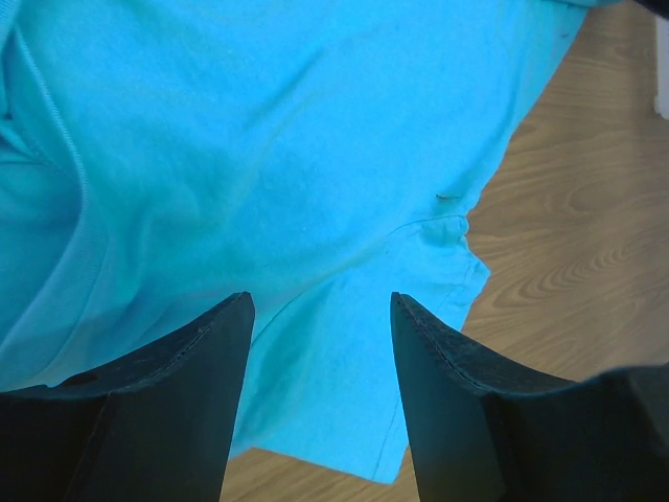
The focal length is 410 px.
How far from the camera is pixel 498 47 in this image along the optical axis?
0.963 ft

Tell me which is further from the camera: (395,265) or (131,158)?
(395,265)

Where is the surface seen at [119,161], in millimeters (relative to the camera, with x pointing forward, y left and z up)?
(158, 85, 37)

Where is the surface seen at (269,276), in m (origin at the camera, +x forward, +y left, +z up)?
(0.205, 0.034, -0.010)

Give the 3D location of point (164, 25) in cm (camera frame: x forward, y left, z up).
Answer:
(16.5, 7.1, 9.5)

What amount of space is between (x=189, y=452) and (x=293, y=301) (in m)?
0.131

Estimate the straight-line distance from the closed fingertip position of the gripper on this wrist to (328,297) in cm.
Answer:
8.0

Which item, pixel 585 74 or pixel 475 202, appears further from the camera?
pixel 585 74

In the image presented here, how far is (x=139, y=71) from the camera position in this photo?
0.530ft

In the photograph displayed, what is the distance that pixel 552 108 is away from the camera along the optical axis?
0.348 metres

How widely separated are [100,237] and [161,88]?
0.066 m

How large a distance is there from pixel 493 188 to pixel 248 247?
205 mm

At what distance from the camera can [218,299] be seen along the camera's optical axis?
193 mm

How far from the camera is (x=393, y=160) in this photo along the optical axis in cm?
24.5

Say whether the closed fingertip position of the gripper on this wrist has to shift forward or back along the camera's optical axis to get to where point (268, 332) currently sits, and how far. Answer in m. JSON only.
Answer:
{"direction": "forward", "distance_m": 0.060}

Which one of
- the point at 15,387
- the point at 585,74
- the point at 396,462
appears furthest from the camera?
the point at 585,74

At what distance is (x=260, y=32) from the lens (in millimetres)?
189

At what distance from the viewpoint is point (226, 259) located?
0.192 meters

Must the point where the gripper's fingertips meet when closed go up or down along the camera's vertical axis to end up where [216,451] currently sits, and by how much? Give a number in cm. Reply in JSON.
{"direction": "down", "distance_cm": 3.5}

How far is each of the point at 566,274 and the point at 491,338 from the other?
12.3cm

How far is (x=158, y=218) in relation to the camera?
0.556ft

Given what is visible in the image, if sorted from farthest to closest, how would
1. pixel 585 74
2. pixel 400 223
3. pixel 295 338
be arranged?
pixel 585 74 > pixel 400 223 > pixel 295 338

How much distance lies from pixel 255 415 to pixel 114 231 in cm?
11.4

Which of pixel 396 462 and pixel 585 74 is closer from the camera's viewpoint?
pixel 396 462

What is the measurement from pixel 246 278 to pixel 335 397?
0.092 meters

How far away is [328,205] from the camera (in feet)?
0.719

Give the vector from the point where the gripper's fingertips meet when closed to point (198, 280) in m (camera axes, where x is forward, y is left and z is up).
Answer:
(0.037, 0.058, 0.005)
